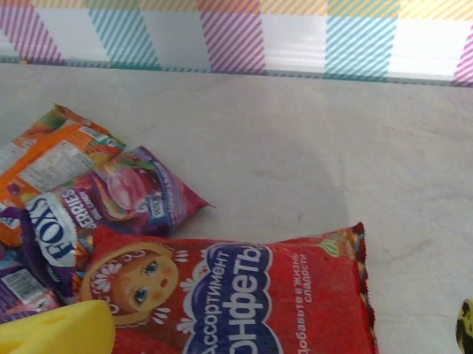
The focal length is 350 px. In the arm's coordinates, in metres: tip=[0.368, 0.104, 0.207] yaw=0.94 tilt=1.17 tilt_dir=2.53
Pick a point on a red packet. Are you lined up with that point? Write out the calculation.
Red packet: at (266, 302)
Spot straight below the gripper: below the picture
Offset right in the picture ≈ -0.017 m
Offset up in the picture ≈ 0.062 m
Picture right, in the arm's axes = (cos(yaw), sin(yaw)) = (cos(0.94), sin(0.94)) = (0.590, 0.808)
Picture up, in the arm's axes = (-sin(yaw), cos(yaw)) = (-0.808, 0.590)
Move = offset right * picture right + offset up * picture up = -0.017 * (0.590, 0.808) + 0.062 * (-0.808, 0.590) = (-0.060, 0.023) m
New position = tip + move = (0.368, 0.104) + (-0.060, 0.023) = (0.308, 0.127) m
Distance to move = sqrt((-0.060)^2 + 0.023^2) = 0.064 m
Lined up (within 0.02 m)? 0.064 >= 0.02, so no
